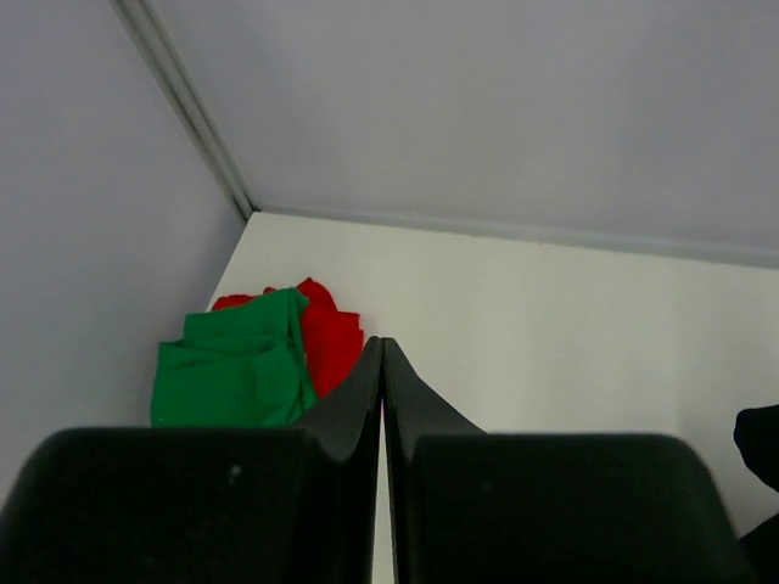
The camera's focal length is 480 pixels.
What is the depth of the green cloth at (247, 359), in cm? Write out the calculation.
True size ≈ 18.1 cm
Edge pixels: (157, 368), (303, 355)
Size in pixels = √((303 − 157)² + (368 − 355)²) = 147 px
Depth = focal length × true size / size in pixels = 480 × 18.1 / 147 = 59.1 cm
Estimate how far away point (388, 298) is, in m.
0.678
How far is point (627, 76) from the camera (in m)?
0.480
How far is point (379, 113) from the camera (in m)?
0.592
